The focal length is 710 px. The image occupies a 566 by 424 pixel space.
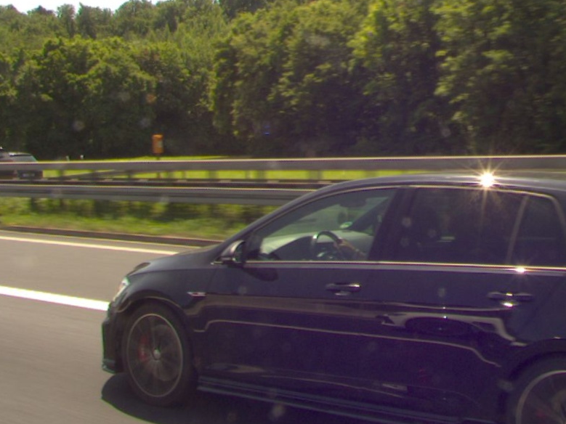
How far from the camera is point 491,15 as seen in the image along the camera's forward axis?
1374 inches

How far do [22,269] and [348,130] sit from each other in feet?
137

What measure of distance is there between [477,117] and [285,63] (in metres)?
18.1

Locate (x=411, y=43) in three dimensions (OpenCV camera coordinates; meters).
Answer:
(7.68, -9.68, 41.32)

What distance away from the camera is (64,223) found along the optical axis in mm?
17538

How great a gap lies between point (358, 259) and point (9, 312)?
17.2 ft

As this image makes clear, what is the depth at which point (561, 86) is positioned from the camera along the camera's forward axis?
31.5m

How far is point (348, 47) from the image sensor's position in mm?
46984

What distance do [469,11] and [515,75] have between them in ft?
16.1

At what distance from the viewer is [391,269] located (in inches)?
141

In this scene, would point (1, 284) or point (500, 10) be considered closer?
point (1, 284)

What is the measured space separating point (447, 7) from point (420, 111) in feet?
22.8

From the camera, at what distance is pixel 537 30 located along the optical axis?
3461 centimetres

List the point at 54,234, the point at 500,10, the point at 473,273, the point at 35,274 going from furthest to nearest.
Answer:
the point at 500,10 → the point at 54,234 → the point at 35,274 → the point at 473,273

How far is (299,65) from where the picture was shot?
1945 inches

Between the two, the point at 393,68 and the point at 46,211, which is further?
the point at 393,68

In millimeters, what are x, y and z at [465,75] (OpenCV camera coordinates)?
(9431, -6724, 35540)

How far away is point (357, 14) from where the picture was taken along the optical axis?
51683 millimetres

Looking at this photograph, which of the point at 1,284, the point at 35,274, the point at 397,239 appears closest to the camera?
the point at 397,239

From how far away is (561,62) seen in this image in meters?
31.2

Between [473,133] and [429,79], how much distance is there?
551 centimetres

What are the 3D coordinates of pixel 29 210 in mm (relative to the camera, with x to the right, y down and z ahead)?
(-6551, -91, 19977)

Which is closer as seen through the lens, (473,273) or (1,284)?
(473,273)
